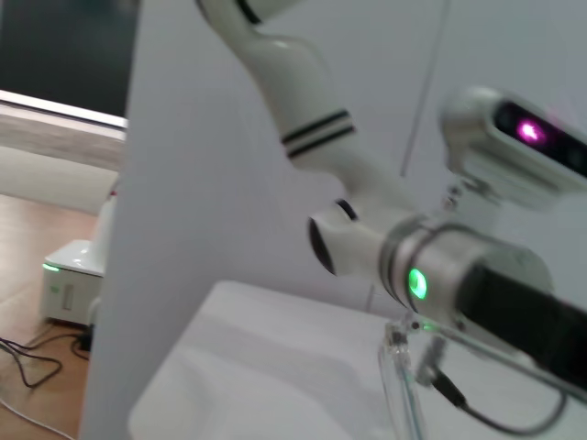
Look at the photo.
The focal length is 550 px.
**Question:** Report the depth value at point (x=416, y=117). I need it in inches.
**Answer:** Approximately 30 inches.

**Question:** point (x=279, y=395) vs point (x=275, y=222), which is further away
**Answer:** Point (x=275, y=222).

**Question:** Need to know the nearer one: point (x=32, y=49) or point (x=259, y=183).
**Answer:** Point (x=259, y=183).

**Question:** How far does point (x=430, y=182) lie from the point of view of this shot in inches?
**Answer:** Approximately 31 inches.

